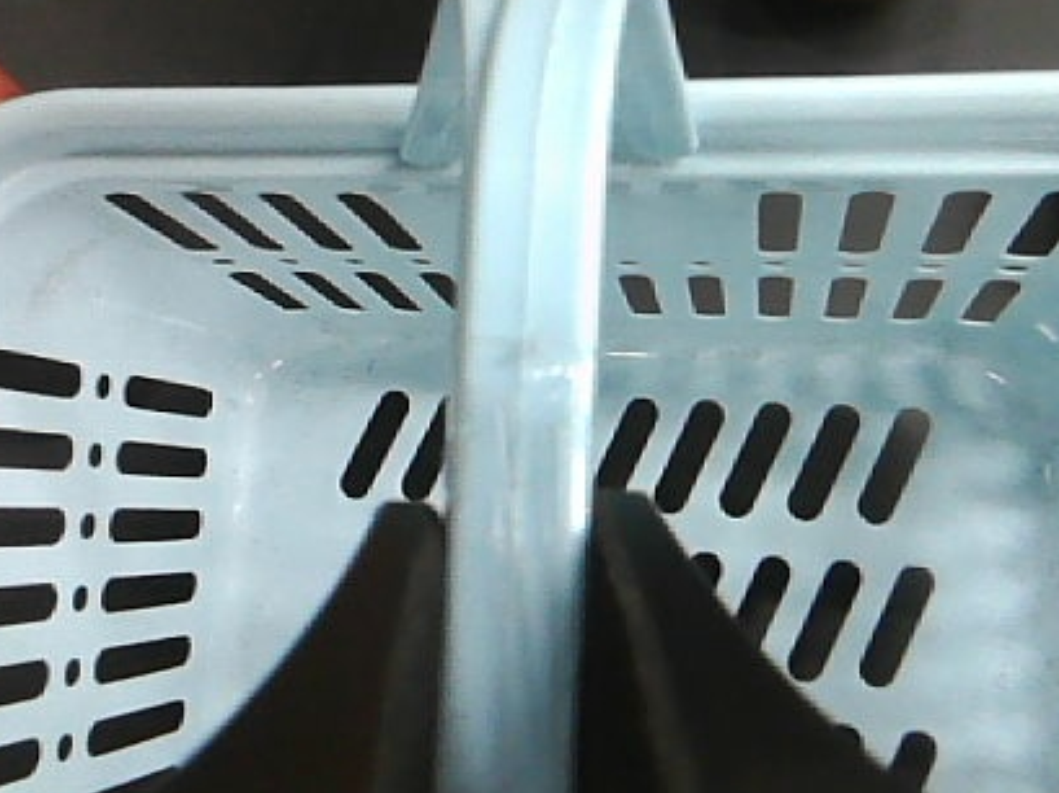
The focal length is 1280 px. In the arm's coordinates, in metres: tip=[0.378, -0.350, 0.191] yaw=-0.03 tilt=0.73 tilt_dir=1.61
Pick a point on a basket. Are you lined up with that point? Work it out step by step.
Basket: at (977, 369)
Spot straight below the gripper: (522, 579)
Error right in the picture ≈ 0.108 m
Error up in the picture ≈ 0.071 m
Picture right, in the arm's axes = (cos(yaw), sin(yaw)) = (cos(-0.03), sin(-0.03)) = (1.000, -0.030)
Picture up, in the arm's axes = (-sin(yaw), cos(yaw)) = (0.030, 1.000)
Move = error right · picture right + error up · picture up = 0.108 · (1.000, -0.030) + 0.071 · (0.030, 1.000) = (0.110, 0.068) m
New position = tip + move = (0.378, -0.350) + (0.110, 0.068) = (0.488, -0.282) m
Distance to move = √(0.110² + 0.068²) = 0.129 m
Lined up (within 0.02 m)? 0.129 ≥ 0.02, so no
